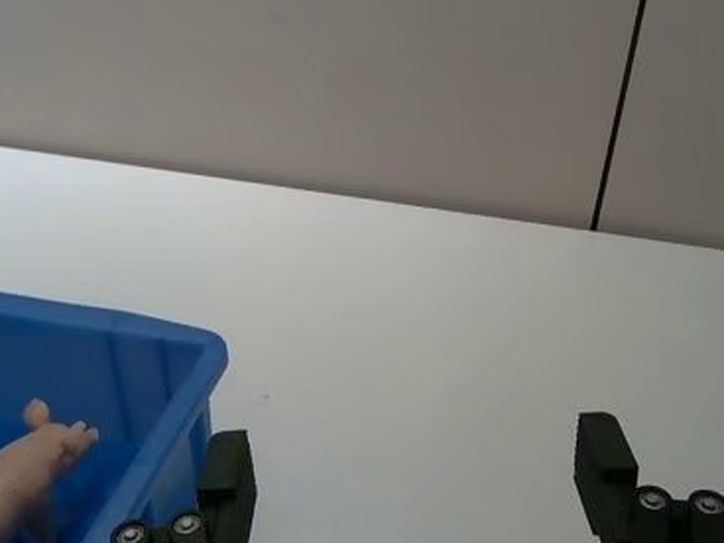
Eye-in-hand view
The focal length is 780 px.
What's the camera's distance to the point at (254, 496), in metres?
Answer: 0.174 m
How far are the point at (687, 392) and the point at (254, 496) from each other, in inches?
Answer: 12.4 in
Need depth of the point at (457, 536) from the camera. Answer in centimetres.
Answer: 33.8 cm
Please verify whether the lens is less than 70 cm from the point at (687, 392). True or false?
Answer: True
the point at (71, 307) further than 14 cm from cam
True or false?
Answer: True
